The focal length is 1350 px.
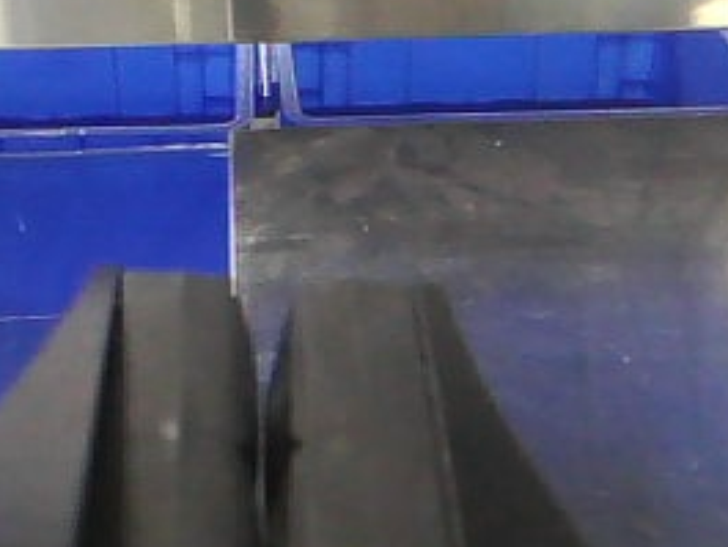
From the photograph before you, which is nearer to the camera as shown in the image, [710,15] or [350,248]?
[350,248]

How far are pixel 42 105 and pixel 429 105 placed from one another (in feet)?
1.349

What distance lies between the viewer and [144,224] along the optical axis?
45.49 inches

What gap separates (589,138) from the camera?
633 mm

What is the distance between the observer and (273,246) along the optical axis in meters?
0.560

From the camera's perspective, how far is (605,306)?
20.96 inches

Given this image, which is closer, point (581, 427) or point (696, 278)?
point (581, 427)

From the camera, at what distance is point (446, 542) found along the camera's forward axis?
3.36 inches

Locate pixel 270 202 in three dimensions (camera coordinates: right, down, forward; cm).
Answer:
(-4.0, -3.0, 58.8)

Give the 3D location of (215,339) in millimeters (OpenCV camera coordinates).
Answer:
(-12, 5, 110)

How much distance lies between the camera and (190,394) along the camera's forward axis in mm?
103

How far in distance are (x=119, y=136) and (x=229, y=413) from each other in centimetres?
104.0

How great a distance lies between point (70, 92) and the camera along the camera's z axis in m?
1.394

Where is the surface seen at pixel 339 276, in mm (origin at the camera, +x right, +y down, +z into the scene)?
(-10, 1, 543)

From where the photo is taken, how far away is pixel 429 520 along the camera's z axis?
8.7cm

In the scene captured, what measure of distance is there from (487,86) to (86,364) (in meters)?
1.374

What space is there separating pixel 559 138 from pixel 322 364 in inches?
21.40

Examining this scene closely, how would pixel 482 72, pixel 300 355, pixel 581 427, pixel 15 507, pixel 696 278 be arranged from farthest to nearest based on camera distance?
pixel 482 72
pixel 696 278
pixel 581 427
pixel 300 355
pixel 15 507

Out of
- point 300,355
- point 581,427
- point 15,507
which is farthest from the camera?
point 581,427

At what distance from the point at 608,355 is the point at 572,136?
156mm

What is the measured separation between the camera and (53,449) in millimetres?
89

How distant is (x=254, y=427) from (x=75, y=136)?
104.3 cm

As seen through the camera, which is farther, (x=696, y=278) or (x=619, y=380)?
(x=696, y=278)
